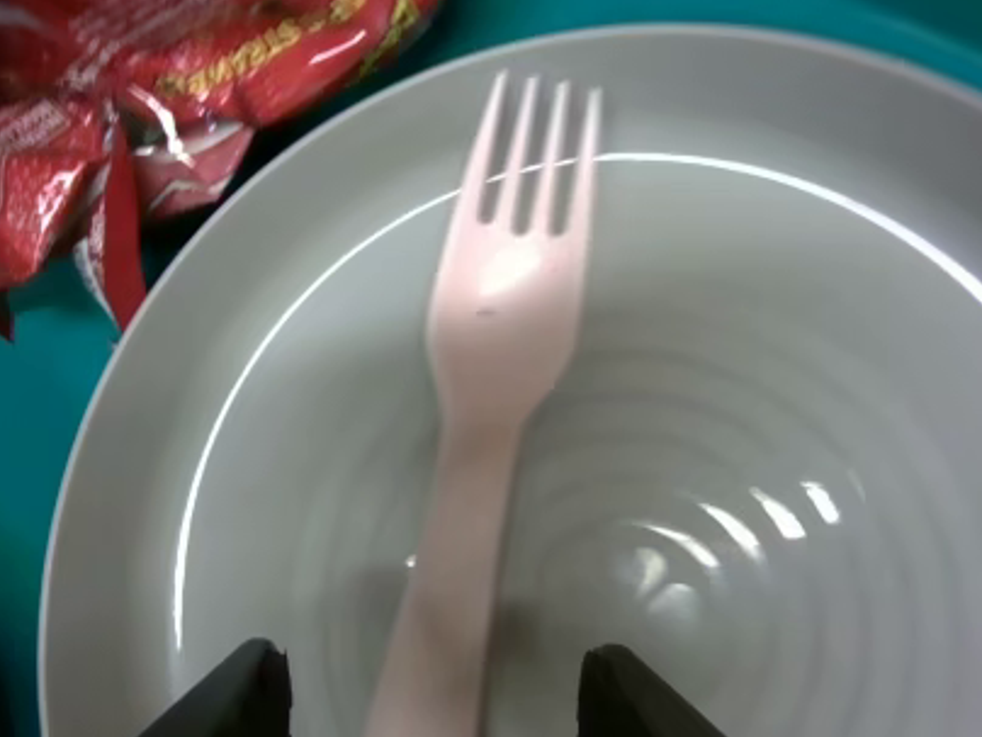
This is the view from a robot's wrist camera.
the red wrapper at (x=93, y=74) lateral offset from jaws (cm; use signs: + is left): 5.4
remaining TCP advance to the white plastic fork at (x=504, y=312) (cm): 5.8
required lateral move for the white plate at (x=866, y=463): right
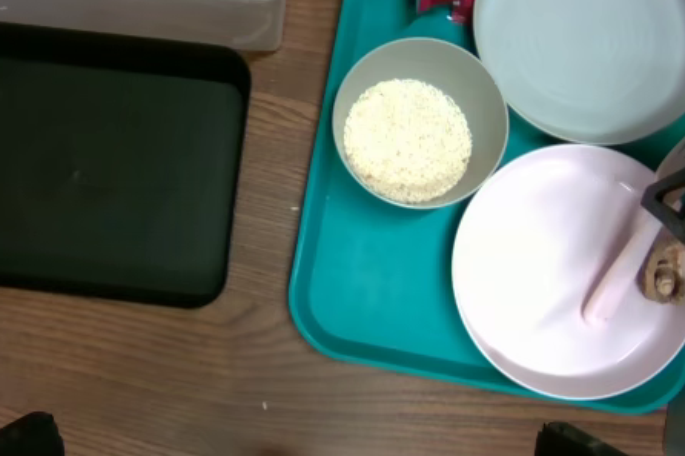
the white plate at (x=549, y=224) lateral offset from jaws (cm; positive means left): -19.1
remaining TCP advance to the white plastic fork at (x=602, y=301) (cm): 25.5
required lateral move for the white plastic fork at (x=602, y=301): right
